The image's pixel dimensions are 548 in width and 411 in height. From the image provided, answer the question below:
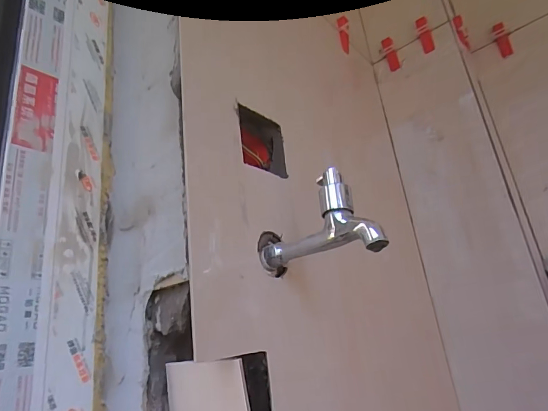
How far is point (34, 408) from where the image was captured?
1.089 feet

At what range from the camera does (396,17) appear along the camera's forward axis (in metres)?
0.756

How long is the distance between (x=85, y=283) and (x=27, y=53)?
0.860 ft

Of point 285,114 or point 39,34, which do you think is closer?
point 39,34

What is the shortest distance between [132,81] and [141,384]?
0.340 m

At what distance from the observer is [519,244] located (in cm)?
56.9

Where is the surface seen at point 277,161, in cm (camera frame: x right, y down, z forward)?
(0.4, -5.2, 44.8)

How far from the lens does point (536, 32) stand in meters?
1.677

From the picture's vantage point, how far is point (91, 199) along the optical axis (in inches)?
16.83

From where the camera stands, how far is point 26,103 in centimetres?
40.5

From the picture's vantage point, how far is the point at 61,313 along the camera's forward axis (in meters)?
0.371

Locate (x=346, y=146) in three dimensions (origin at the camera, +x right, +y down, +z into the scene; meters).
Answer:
(0.156, -0.126, 0.817)

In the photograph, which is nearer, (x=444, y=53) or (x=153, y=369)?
(x=153, y=369)

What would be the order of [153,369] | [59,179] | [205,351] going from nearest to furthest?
[205,351], [153,369], [59,179]

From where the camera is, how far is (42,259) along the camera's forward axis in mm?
372

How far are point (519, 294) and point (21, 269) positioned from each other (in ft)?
2.077

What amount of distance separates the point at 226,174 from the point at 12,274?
217 mm

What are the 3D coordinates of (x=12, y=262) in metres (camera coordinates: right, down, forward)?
(-0.243, 0.053, 0.352)

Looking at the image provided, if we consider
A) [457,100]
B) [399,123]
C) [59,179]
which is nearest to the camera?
[59,179]

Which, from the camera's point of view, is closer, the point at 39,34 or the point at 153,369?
the point at 153,369

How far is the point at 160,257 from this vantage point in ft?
1.187

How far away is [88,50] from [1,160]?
19.0 centimetres

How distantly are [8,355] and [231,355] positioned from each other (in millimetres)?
199
